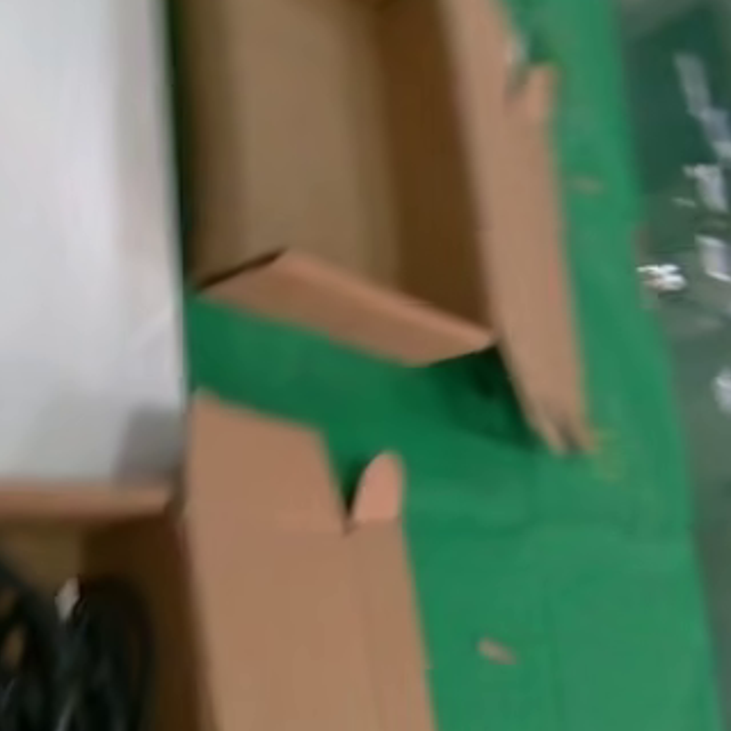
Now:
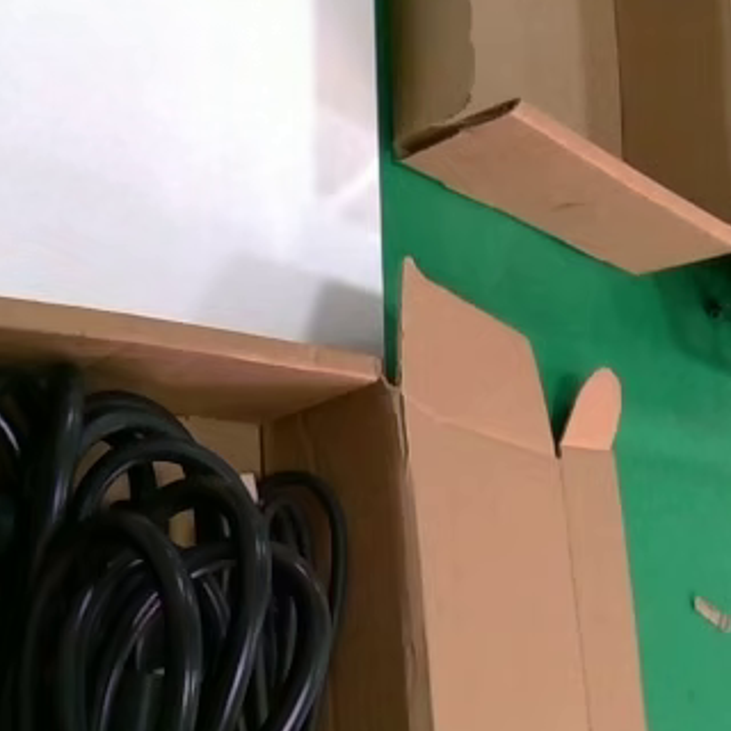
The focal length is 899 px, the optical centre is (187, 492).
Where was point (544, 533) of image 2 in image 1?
[339, 599]
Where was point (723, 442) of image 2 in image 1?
[498, 501]
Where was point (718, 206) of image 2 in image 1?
[471, 311]
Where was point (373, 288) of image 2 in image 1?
[175, 409]
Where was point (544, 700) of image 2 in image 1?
out of view
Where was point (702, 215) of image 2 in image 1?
[455, 322]
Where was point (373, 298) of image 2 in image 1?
[176, 415]
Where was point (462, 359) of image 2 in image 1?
[254, 463]
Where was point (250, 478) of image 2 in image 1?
[69, 586]
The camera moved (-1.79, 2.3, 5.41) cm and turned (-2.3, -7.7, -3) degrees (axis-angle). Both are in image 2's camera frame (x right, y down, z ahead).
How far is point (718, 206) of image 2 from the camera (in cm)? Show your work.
In image 1: (471, 311)
Lens distortion: too large to triangulate
Depth by eye: about 41.0 cm
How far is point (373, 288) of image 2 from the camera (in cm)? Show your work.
In image 1: (175, 409)
Lens distortion: small
With the camera's turn undone = (175, 409) rotated by (2.3, 7.7, 3) degrees = (302, 374)
Parallax in y = 374 - 288 = 86 px
Pixels from centre = 374 - 492 = -118 px
Depth = (focal length * move down - pixels from centre * move ahead) / parallax = (899 * 2.3 - (-118) * 5.41) / 86 = (2067.7 - (-638.38)) / 86 = 2706.08 / 86 = 31.5 cm
